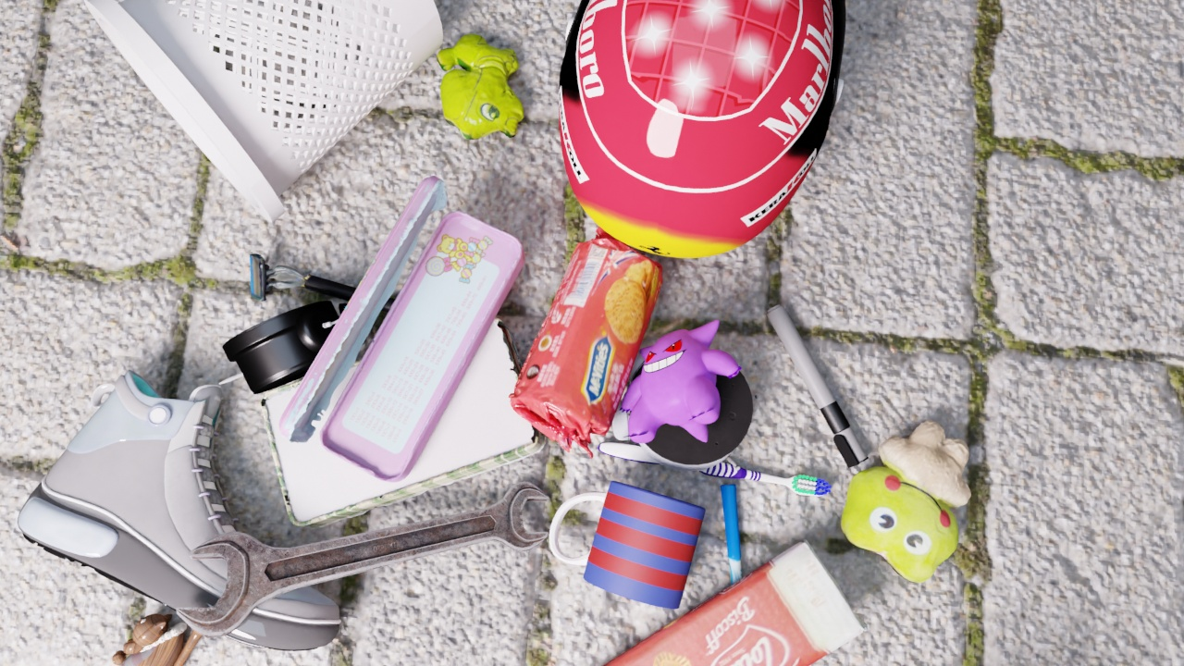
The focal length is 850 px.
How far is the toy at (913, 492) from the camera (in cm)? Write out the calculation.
Edges: (940, 426), (860, 548)
Real size across the line of sight ≈ 11.3 cm
Apparent size = √((940 - 860)² + (548 - 426)²) = 146 px
Depth = focal length × real size / apparent size = 850 × 11.3 / 146 = 65.8 cm
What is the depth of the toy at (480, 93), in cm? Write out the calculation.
Edges: (476, 34), (476, 139)
Real size across the line of sight ≈ 9.0 cm
Apparent size = 139 - 34 = 105 px
Depth = focal length × real size / apparent size = 850 × 9.0 / 105 = 72.9 cm
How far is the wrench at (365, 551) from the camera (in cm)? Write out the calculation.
Edges: (177, 610), (522, 511)
Real size across the line of sight ≈ 26.6 cm
Apparent size = √((522 - 177)² + (610 - 511)²) = 359 px
Depth = focal length × real size / apparent size = 850 × 26.6 / 359 = 63.0 cm
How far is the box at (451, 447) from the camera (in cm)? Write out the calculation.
Edges: (272, 455), (516, 381)
Real size across the line of sight ≈ 20.3 cm
Apparent size = √((516 - 272)² + (455 - 381)²) = 255 px
Depth = focal length × real size / apparent size = 850 × 20.3 / 255 = 67.7 cm
